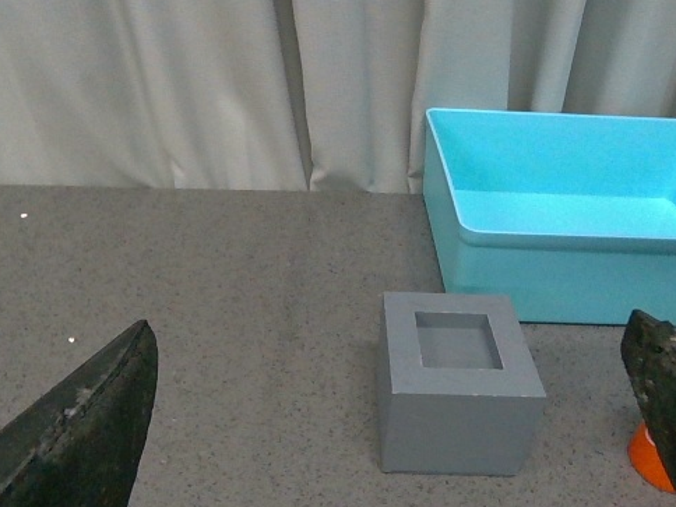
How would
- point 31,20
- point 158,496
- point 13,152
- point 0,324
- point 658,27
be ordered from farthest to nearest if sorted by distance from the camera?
point 13,152
point 658,27
point 31,20
point 0,324
point 158,496

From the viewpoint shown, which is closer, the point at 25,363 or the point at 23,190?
the point at 25,363

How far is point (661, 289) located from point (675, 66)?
1.046 ft

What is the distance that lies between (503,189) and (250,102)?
31.4 centimetres

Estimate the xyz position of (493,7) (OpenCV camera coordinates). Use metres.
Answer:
(0.155, -0.244, 0.545)

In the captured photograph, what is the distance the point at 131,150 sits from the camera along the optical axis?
0.629 m

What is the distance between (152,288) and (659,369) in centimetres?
47.8

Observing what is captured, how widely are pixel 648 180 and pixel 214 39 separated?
0.525 m

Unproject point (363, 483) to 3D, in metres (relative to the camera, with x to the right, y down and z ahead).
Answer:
(0.017, 0.150, 0.368)

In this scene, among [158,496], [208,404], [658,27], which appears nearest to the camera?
[158,496]

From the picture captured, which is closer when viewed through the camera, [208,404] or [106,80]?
[208,404]

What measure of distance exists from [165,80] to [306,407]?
37.2 centimetres

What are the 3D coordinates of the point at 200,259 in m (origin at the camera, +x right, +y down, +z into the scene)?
(-0.136, 0.005, 0.552)

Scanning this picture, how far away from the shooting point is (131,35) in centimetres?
55.2

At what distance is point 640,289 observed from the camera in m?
0.466

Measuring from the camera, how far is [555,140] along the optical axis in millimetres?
634

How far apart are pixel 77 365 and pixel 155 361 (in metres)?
0.383

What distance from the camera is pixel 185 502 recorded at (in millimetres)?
351

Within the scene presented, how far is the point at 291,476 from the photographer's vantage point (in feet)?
1.209

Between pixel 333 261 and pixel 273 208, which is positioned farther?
pixel 273 208

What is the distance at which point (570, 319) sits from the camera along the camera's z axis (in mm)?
489

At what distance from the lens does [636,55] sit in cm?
59.7

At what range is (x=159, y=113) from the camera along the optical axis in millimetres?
596
